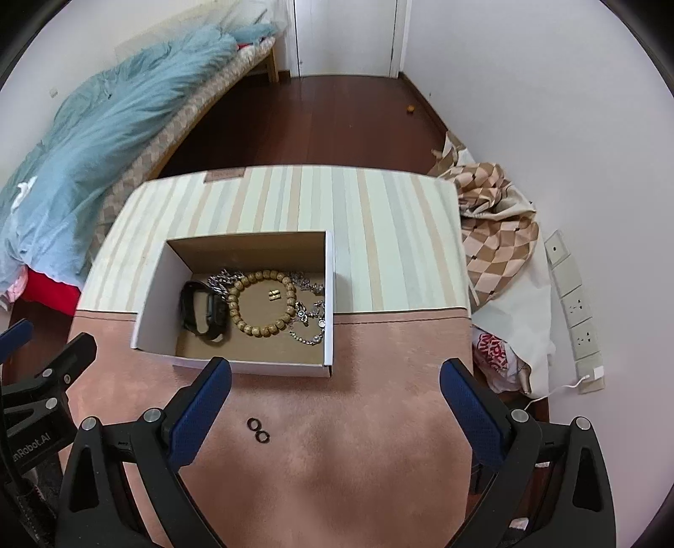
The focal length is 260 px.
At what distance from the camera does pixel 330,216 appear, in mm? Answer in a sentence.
In camera coordinates, pixel 330,216 has a depth of 330 mm.

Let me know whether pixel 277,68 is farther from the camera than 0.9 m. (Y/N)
Y

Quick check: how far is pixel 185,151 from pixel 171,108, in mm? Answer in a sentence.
The direct distance between pixel 185,151 and pixel 171,108 works out to 824 mm.

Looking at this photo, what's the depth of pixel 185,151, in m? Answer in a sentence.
Pixel 185,151 lies at roughly 1.164 m from the camera.

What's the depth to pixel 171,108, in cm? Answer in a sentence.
In camera coordinates, pixel 171,108 has a depth of 49.4 cm.

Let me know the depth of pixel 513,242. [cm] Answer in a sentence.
Looking through the camera, pixel 513,242 is about 56.7 cm away.

